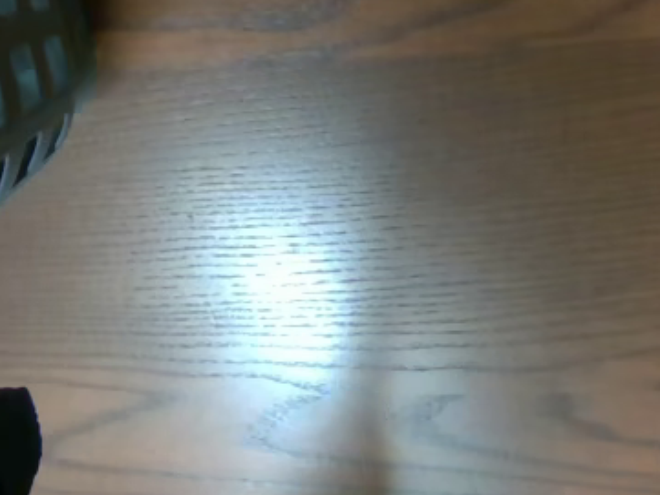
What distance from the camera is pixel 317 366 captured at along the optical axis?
1.069 feet

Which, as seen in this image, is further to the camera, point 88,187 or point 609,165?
point 88,187

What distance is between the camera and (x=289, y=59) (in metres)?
0.252

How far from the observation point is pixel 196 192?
28.8 centimetres

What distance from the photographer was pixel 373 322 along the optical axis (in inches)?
12.14

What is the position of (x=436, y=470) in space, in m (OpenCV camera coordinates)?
(0.062, 0.130, 0.349)

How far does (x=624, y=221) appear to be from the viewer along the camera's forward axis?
265mm

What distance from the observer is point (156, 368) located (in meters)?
0.341

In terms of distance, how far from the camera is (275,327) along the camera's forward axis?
0.318m

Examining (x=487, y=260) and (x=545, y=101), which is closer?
(x=545, y=101)

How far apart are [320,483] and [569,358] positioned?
0.547ft

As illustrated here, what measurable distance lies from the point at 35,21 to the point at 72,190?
0.113 meters

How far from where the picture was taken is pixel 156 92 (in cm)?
26.7

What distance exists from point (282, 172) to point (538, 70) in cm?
12.1

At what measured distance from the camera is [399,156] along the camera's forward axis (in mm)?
265

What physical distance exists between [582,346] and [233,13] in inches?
9.09

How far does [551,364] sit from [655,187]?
0.344 feet

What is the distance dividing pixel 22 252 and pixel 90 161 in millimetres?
70

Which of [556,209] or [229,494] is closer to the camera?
[556,209]

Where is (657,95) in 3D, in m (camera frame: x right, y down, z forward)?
(0.137, -0.063, 0.239)

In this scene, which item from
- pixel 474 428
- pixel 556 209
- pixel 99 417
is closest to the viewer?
pixel 556 209

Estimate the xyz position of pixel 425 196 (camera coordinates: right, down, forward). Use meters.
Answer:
(0.044, -0.024, 0.273)

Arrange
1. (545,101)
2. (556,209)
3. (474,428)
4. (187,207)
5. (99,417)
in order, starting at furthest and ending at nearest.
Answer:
(99,417) → (474,428) → (187,207) → (556,209) → (545,101)
